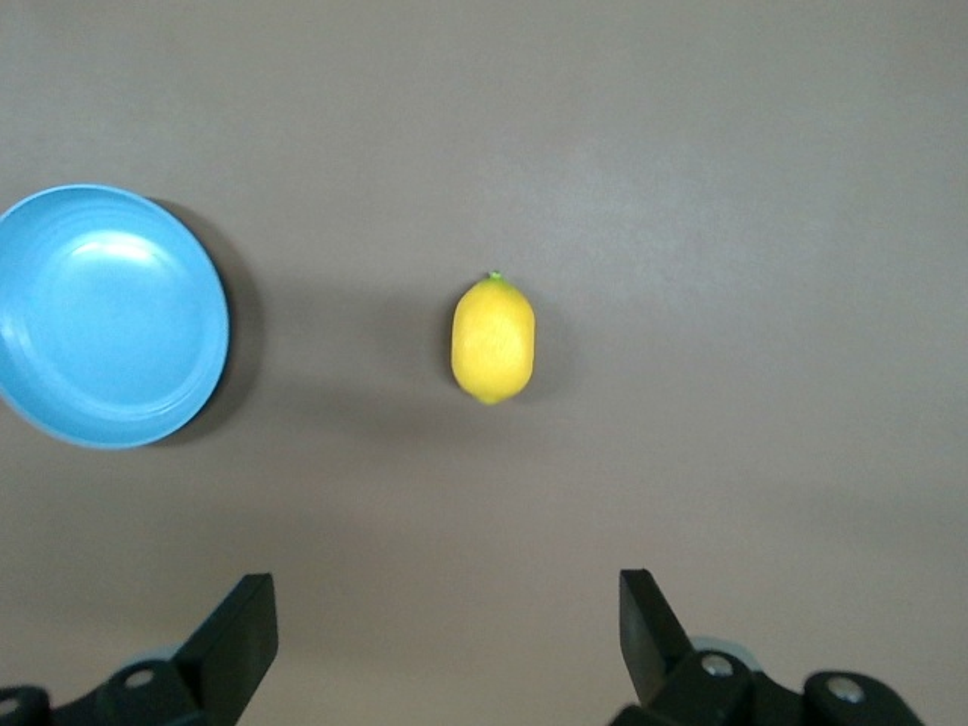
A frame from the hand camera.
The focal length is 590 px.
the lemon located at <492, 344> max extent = 0.09 m
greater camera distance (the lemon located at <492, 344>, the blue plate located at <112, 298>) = the blue plate
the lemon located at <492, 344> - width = 0.06 m
